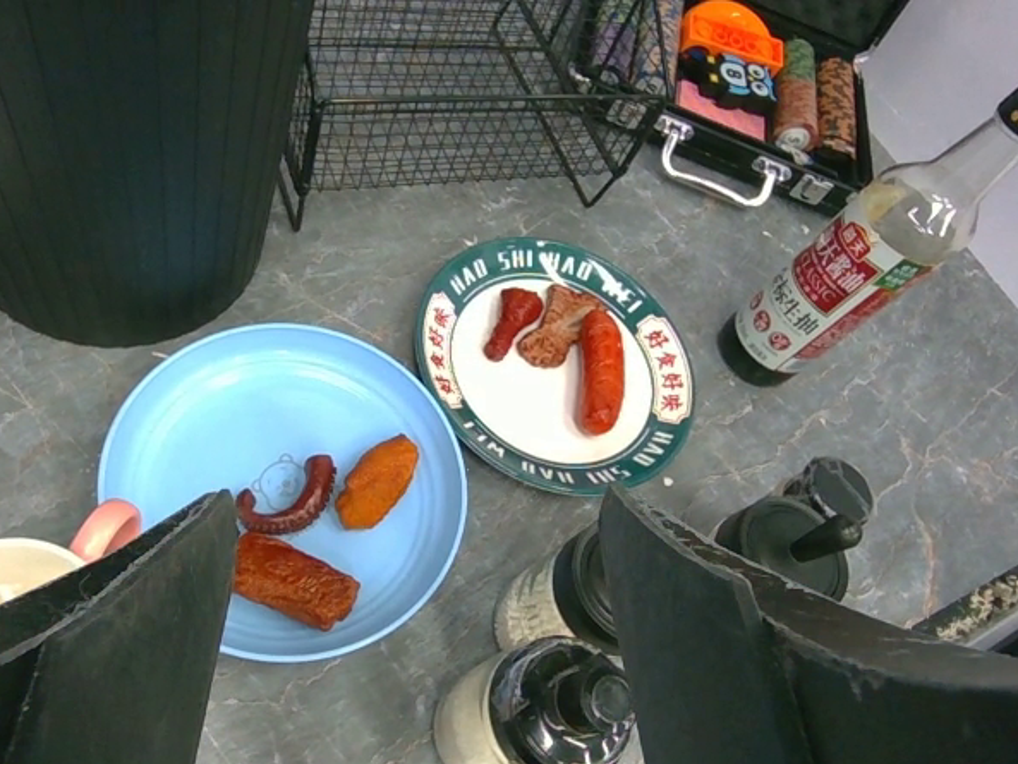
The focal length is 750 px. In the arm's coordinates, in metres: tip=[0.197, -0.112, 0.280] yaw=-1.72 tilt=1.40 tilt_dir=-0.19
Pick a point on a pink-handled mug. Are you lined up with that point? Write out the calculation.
Pink-handled mug: at (0, 567)
Where the gripper would land if it went straight down: (301, 707)
Offset right in the picture ≈ -0.127 m
Offset up in the picture ≈ 0.033 m
Picture right, in the arm's axes = (cos(yaw), sin(yaw)) = (cos(-1.72), sin(-1.72)) = (-0.149, -0.989)
Picture up, in the arm's axes = (-sin(yaw), cos(yaw)) = (0.989, -0.149)
Move = offset right × picture right + offset up × picture up = -0.127 × (-0.149, -0.989) + 0.033 × (0.989, -0.149) = (0.052, 0.121) m
Goal = tip + move = (0.197, -0.112) + (0.052, 0.121) = (0.249, 0.009) m
Distance to move = √(0.052² + 0.121²) = 0.132 m
Lined up (within 0.02 m)? 0.132 ≥ 0.02, so no
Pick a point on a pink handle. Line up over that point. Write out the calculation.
Pink handle: at (110, 524)
Where the gripper would land if it went straight down: (301, 707)
Offset right in the picture ≈ -0.091 m
Offset up in the picture ≈ 0.057 m
Picture right, in the arm's axes = (cos(yaw), sin(yaw)) = (cos(-1.72), sin(-1.72)) = (-0.149, -0.989)
Picture up, in the arm's axes = (-sin(yaw), cos(yaw)) = (0.989, -0.149)
Move = offset right × picture right + offset up × picture up = -0.091 × (-0.149, -0.989) + 0.057 × (0.989, -0.149) = (0.070, 0.082) m
Goal = tip + move = (0.197, -0.112) + (0.070, 0.082) = (0.267, -0.030) m
Distance to move = √(0.070² + 0.082²) = 0.108 m
Lined up before moving (within 0.02 m)? 0.108 ≥ 0.02, so no
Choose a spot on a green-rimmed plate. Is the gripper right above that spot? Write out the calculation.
Green-rimmed plate: at (510, 402)
Where the gripper would land if it went straight down: (301, 707)
Offset right in the picture ≈ 0.122 m
Offset up in the picture ≈ 0.191 m
Picture right, in the arm's axes = (cos(yaw), sin(yaw)) = (cos(-1.72), sin(-1.72)) = (-0.149, -0.989)
Picture up, in the arm's axes = (-sin(yaw), cos(yaw)) = (0.989, -0.149)
Move = offset right × picture right + offset up × picture up = 0.122 × (-0.149, -0.989) + 0.191 × (0.989, -0.149) = (0.171, -0.149) m
Goal = tip + move = (0.197, -0.112) + (0.171, -0.149) = (0.368, -0.261) m
Distance to move = √(0.171² + (-0.149)²) = 0.227 m
Lined up (within 0.02 m)? 0.227 ≥ 0.02, so no
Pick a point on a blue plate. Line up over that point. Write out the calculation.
Blue plate: at (278, 394)
Where the gripper would land if it went straight down: (301, 707)
Offset right in the picture ≈ -0.027 m
Offset up in the picture ≈ 0.176 m
Picture right, in the arm's axes = (cos(yaw), sin(yaw)) = (cos(-1.72), sin(-1.72)) = (-0.149, -0.989)
Picture up, in the arm's axes = (-sin(yaw), cos(yaw)) = (0.989, -0.149)
Move = offset right × picture right + offset up × picture up = -0.027 × (-0.149, -0.989) + 0.176 × (0.989, -0.149) = (0.178, 0.000) m
Goal = tip + move = (0.197, -0.112) + (0.178, 0.000) = (0.375, -0.112) m
Distance to move = √(0.178² + 0.000²) = 0.178 m
Lined up before moving (within 0.02 m)? 0.178 ≥ 0.02, so no
